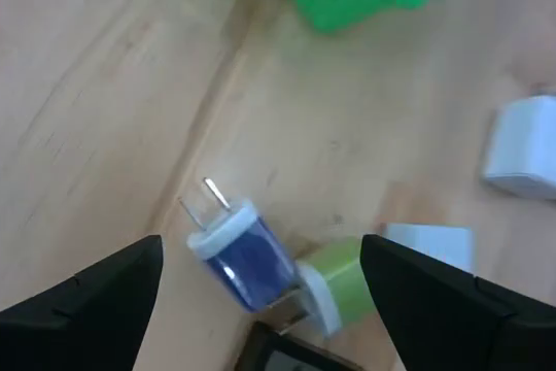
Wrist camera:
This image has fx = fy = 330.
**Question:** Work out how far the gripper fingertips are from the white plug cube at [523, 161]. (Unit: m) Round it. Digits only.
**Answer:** 0.15

